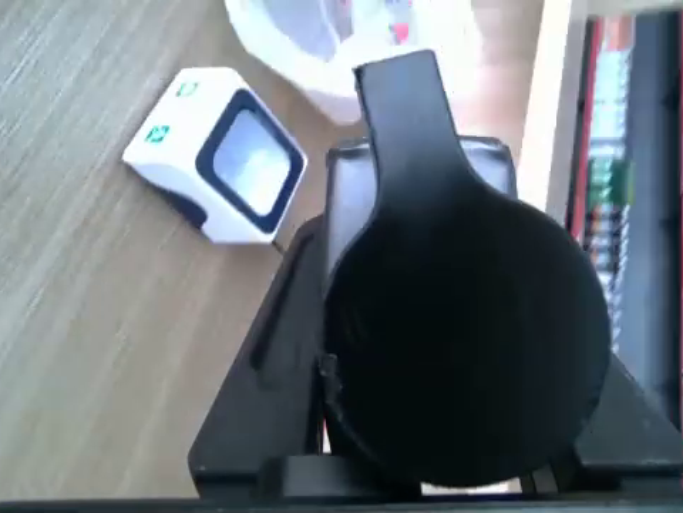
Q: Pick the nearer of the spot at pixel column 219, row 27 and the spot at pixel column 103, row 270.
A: the spot at pixel column 103, row 270
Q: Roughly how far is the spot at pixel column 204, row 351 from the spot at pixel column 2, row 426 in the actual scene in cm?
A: 15.9 cm
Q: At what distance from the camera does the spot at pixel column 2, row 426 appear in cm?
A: 28.3 cm
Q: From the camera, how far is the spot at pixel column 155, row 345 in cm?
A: 37.4 cm
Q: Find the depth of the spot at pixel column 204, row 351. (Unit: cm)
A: 41.9 cm
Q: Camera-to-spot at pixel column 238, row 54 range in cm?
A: 43.4 cm
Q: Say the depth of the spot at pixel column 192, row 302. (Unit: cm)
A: 40.5 cm
